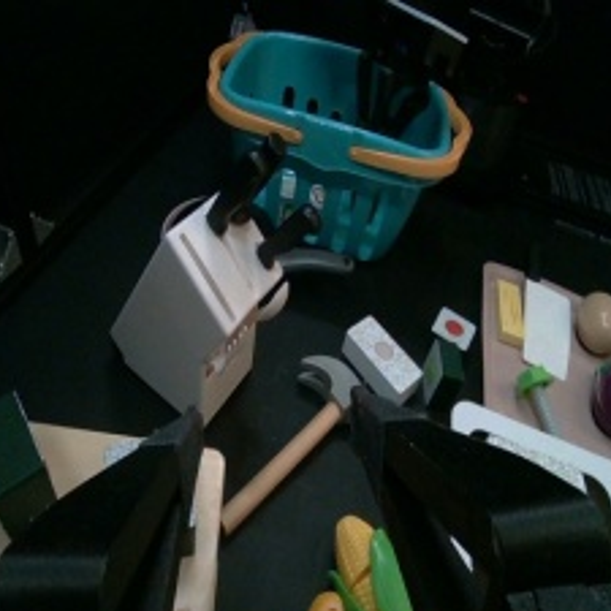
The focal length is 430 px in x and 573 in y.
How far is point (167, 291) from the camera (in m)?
0.31
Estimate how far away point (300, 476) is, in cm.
36.6
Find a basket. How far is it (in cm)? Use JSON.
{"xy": [365, 186], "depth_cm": 46.5}
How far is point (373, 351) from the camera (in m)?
0.43
